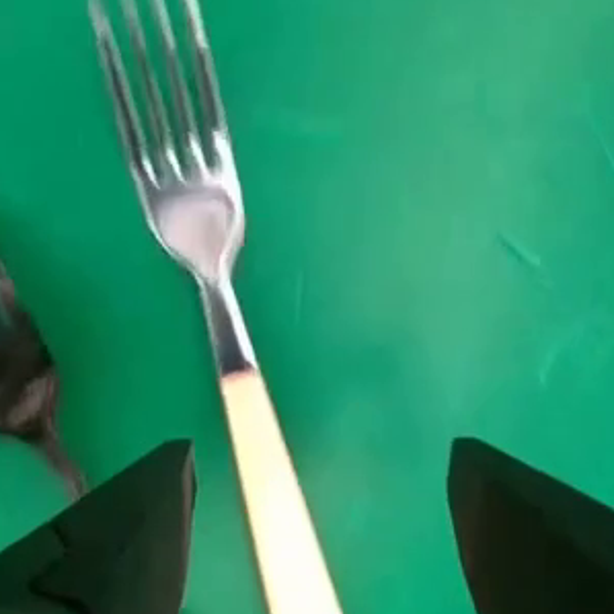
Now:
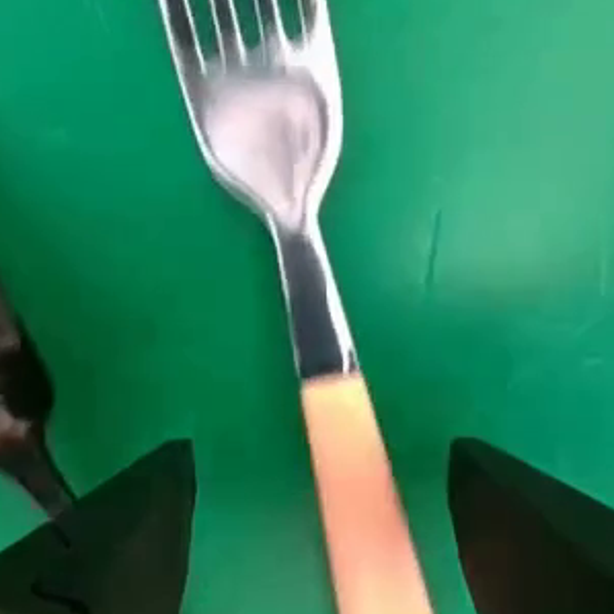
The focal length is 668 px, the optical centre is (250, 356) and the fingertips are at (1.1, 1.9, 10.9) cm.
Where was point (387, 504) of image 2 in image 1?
[287, 478]
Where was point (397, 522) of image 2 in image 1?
[296, 495]
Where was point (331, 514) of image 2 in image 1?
[247, 486]
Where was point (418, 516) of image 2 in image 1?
[311, 489]
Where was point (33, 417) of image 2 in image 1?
[51, 404]
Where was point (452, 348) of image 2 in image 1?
[320, 356]
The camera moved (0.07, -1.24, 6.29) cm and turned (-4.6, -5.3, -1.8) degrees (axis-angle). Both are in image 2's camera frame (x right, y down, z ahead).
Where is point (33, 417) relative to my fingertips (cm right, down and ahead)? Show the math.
Same point in image 1: (51, 404)
Lens distortion: small
Without the rotation = (51, 404) rotated by (4.6, 5.3, 1.8) degrees = (116, 345)
Shift in x = 116 - 33 = 83 px
Pixels from centre = 116 - 250 = -134 px
Depth = (focal length · move right - pixels from centre · move ahead) / shift = (668 · 0.07 - (-134) · 6.29) / 83 = (46.76 - (-842.86)) / 83 = 889.62 / 83 = 10.7 cm
Right of the camera = (x - centre x) · depth / focal length = (33 - 250) · 10.7 / 668 = -3.5 cm
Down from the camera = (y - centre y) · depth / focal length = (417 - 356) · 10.7 / 668 = 1.0 cm
Offset = (right, down, depth) - fingertips = (-3.5, 1.0, 10.7) - (1.1, 1.9, 10.9) = (-4.6, -0.9, -0.2) cm
If I closed now, would that point be between the fingertips? maybe
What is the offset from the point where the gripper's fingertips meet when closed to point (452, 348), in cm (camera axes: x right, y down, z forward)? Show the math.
Same point in image 1: (320, 356)
Lens distortion: small
Without the rotation = (320, 356) rotated by (4.6, 5.3, 1.8) degrees = (384, 305)
Shift in x = 384 - 452 = -68 px
Pixels from centre = 384 - 250 = 134 px
Depth = (focal length · move right - pixels from centre · move ahead) / shift = (668 · 0.07 - 134 · 6.29) / (-68) = (46.76 - 842.86) / (-68) = -796.1 / (-68) = 11.7 cm
Right of the camera = (x - centre x) · depth / focal length = (452 - 250) · 11.7 / 668 = 3.5 cm
Down from the camera = (y - centre y) · depth / focal length = (348 - 356) · 11.7 / 668 = -0.1 cm
Offset = (right, down, depth) - fingertips = (3.5, -0.1, 11.7) - (1.1, 1.9, 10.9) = (2.4, -2.0, 0.8) cm
If I closed now, would that point be between the fingertips? maybe
